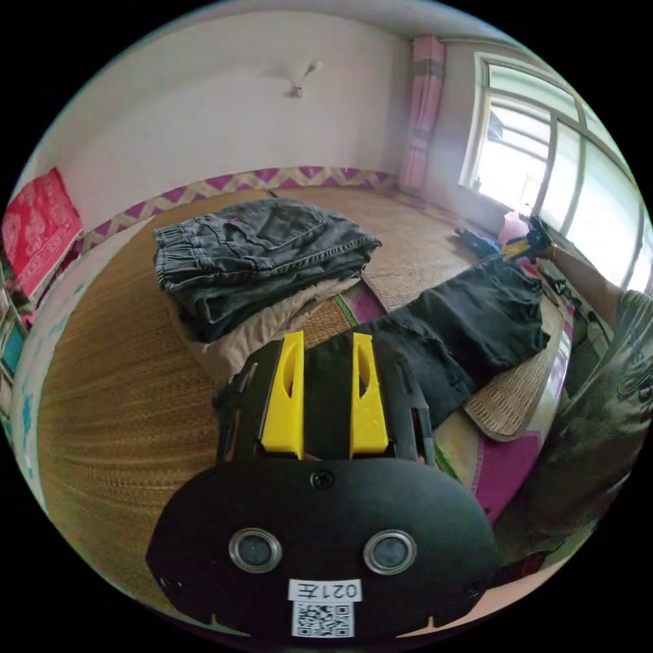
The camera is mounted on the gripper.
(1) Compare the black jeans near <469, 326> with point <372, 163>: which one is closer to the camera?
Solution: The black jeans near <469, 326>.
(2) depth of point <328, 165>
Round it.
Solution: 135 cm.
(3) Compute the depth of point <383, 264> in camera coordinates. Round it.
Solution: 49 cm.
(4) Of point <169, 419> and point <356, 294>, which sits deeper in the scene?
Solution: Point <356, 294>.
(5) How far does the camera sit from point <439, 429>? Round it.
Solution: 23 cm.
